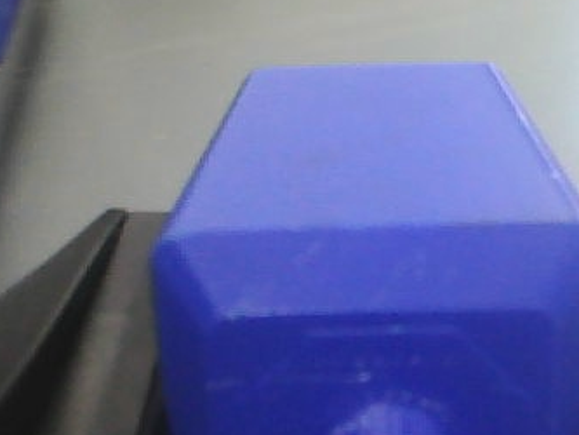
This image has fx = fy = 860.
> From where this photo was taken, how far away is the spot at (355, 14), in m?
Somewhere near 2.380 m.
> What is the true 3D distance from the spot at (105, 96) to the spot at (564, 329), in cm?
It's about 222.9 cm.
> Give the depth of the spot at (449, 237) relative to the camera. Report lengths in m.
About 0.082 m.
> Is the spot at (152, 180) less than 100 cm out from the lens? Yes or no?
No.
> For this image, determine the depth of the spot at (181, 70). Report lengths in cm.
Around 228.0 cm.
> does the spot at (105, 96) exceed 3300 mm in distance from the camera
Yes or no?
No.
